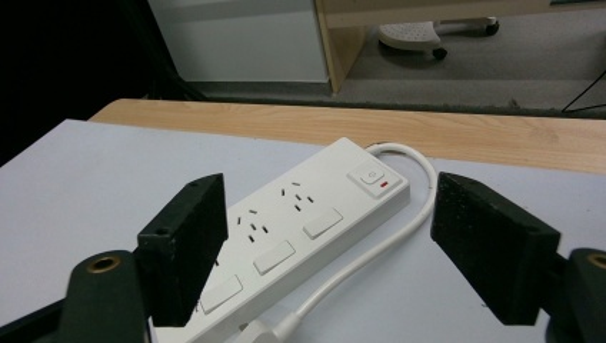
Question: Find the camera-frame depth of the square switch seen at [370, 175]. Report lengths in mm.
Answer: 258 mm

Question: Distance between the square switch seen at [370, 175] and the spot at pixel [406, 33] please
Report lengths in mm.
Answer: 1634 mm

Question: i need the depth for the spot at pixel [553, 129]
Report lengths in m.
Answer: 0.309 m

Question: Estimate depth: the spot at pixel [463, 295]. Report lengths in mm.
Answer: 202 mm

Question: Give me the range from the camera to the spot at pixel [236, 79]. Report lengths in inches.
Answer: 66.4 in

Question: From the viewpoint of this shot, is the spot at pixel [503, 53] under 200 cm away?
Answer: Yes

